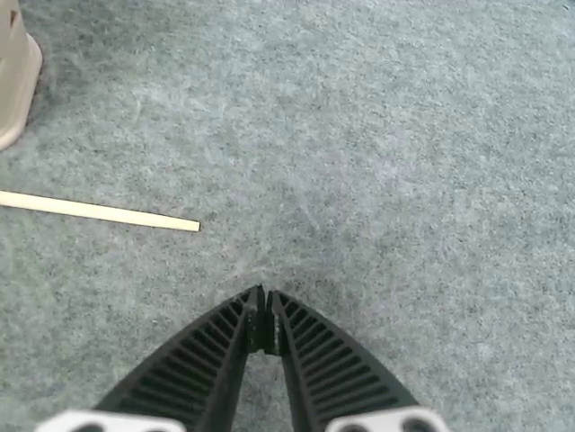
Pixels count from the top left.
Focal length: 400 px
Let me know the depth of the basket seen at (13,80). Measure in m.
0.179

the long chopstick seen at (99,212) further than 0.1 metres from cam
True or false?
True.

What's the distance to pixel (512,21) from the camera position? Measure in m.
0.352

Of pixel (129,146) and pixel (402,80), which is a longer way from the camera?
pixel (402,80)

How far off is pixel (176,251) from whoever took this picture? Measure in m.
0.179

